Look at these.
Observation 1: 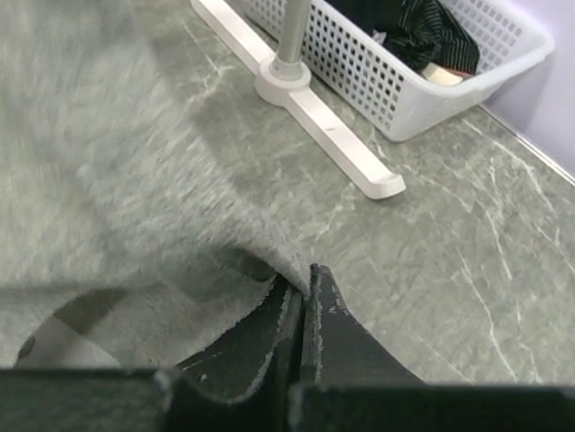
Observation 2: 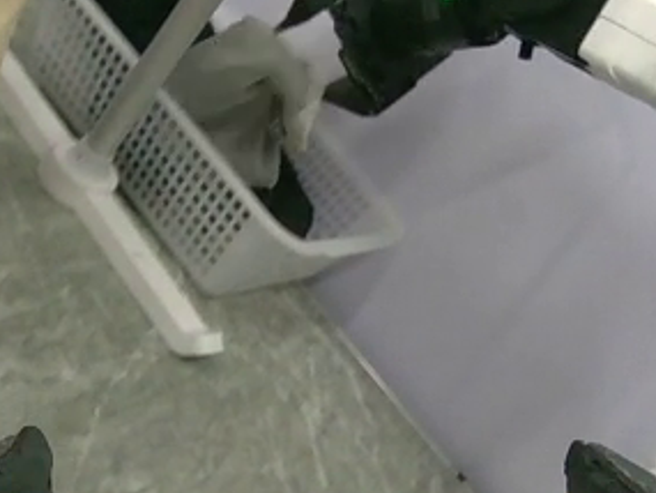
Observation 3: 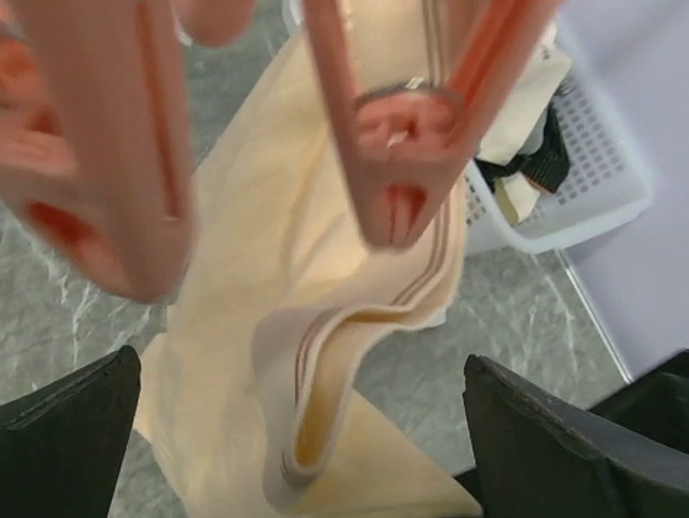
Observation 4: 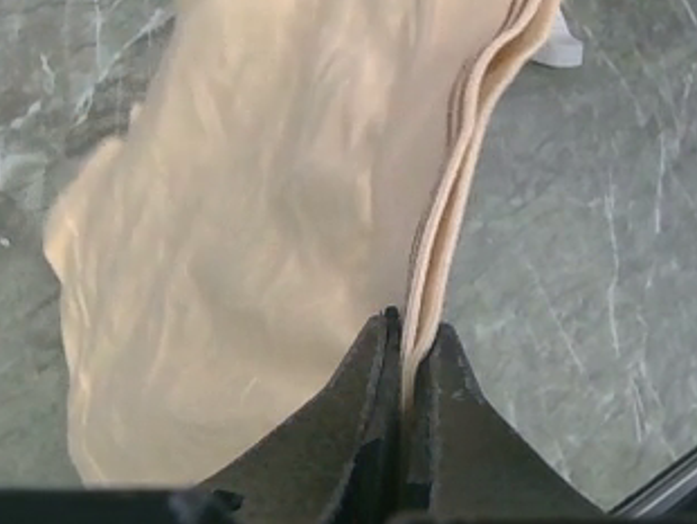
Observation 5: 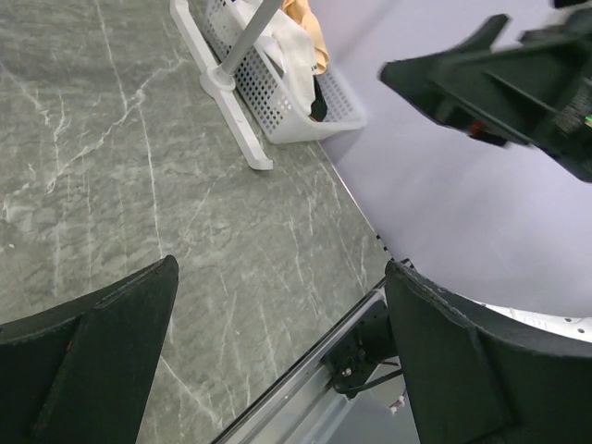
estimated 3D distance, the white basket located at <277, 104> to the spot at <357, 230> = 11.6 in
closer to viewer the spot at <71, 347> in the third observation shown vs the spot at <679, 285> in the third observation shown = the spot at <71, 347> in the third observation shown
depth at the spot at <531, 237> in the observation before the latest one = 21.4 in
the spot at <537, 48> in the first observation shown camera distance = 23.5 in
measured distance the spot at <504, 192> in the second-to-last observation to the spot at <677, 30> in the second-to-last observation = 10.1 in
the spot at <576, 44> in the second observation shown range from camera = 21.5 in
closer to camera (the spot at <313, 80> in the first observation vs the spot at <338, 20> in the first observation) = the spot at <338, 20> in the first observation
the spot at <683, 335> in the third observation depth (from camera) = 25.2 in
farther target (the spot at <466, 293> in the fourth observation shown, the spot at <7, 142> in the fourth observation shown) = the spot at <466, 293> in the fourth observation shown
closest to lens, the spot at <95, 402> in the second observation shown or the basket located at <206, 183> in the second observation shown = the spot at <95, 402> in the second observation shown
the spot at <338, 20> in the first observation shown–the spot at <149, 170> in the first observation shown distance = 17.3 in
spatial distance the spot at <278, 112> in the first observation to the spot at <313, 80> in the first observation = 3.1 in
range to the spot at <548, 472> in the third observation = 3.6 in
